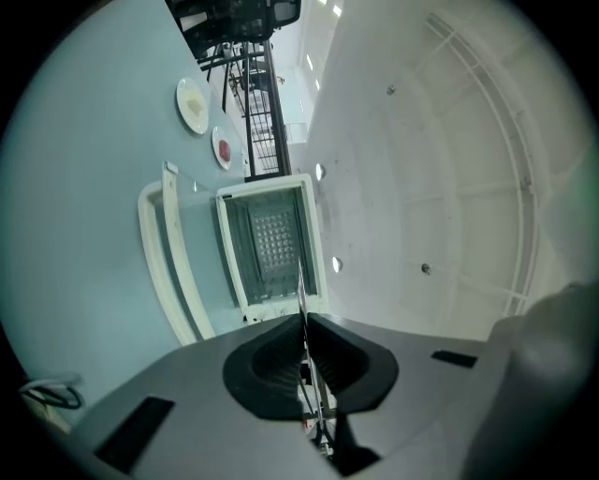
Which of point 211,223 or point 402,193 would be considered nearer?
point 211,223

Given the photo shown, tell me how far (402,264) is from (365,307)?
65.32 inches

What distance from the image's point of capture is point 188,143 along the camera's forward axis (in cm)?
21.6

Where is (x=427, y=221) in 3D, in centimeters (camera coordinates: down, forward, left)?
(-42.2, 211.9, -233.5)

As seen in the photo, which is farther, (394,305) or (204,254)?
(394,305)

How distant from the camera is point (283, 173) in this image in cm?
79.0

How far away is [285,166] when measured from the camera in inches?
30.82

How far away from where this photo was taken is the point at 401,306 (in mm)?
2988

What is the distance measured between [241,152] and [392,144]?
324.2 centimetres

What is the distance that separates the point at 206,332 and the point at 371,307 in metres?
4.25

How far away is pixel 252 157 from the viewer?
77.8 cm

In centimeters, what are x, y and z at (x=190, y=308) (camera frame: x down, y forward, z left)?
(10.8, 18.7, 18.6)

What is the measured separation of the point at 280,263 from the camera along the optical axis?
59.7cm

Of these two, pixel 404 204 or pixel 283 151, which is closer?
pixel 283 151

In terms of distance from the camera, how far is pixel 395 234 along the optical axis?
9.674ft

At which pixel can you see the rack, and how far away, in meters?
[274, 236], 0.575 meters

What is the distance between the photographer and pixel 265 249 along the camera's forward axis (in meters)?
0.58

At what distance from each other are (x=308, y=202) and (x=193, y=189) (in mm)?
265
